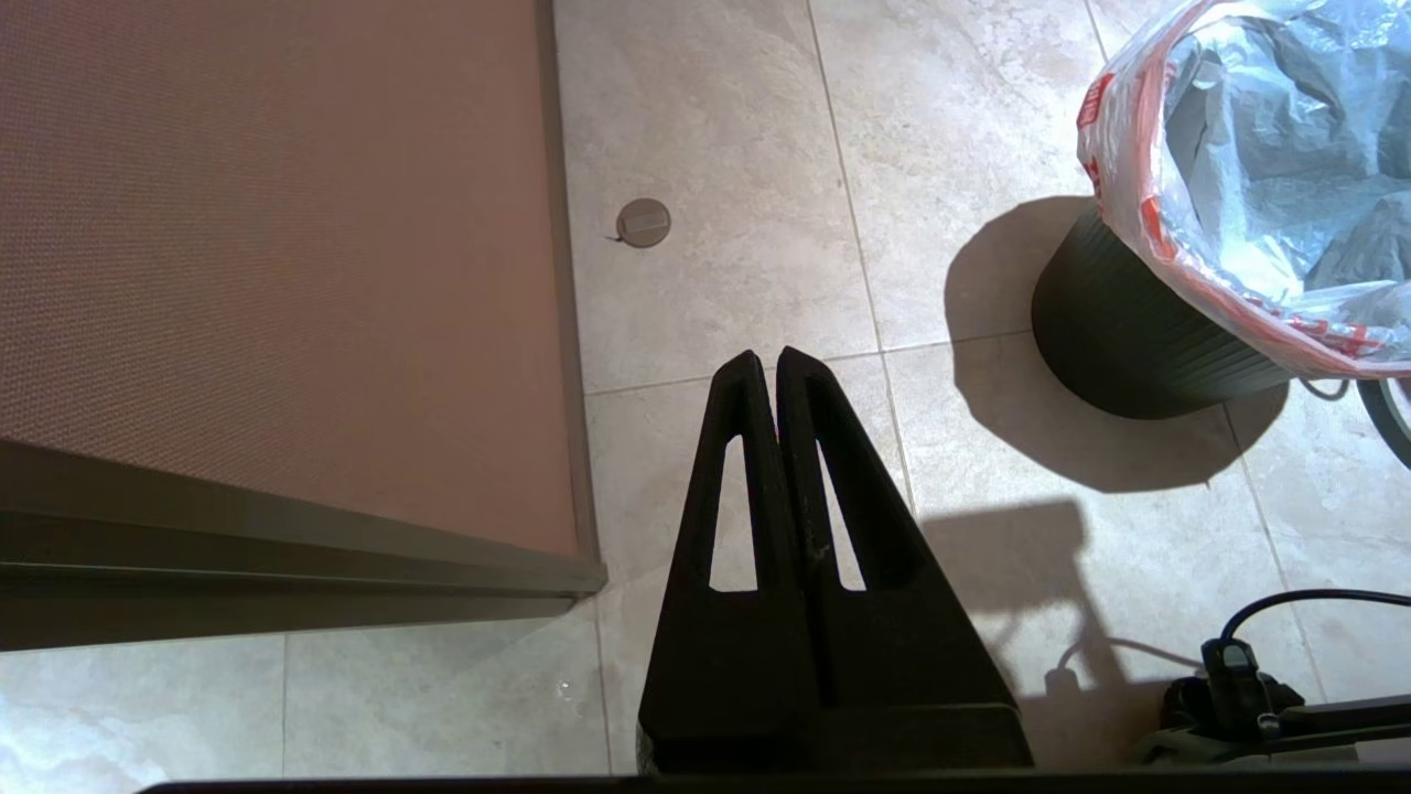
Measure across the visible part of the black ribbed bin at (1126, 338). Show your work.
True span ≈ 18.1 cm
Endpoints: (1044, 269), (1208, 407)
Span in pixels = √((1208 - 1044)² + (407 - 269)²) = 214 px
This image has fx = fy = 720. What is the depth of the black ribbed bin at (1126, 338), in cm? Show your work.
Depth = focal length × true span / span in pixels = 720 × 18.1 / 214 = 60.9 cm
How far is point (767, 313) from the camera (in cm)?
74.1
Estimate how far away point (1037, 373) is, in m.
0.701
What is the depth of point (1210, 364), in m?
0.531
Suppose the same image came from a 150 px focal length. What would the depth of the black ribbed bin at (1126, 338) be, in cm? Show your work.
Depth = focal length × true span / span in pixels = 150 × 18.1 / 214 = 12.7 cm
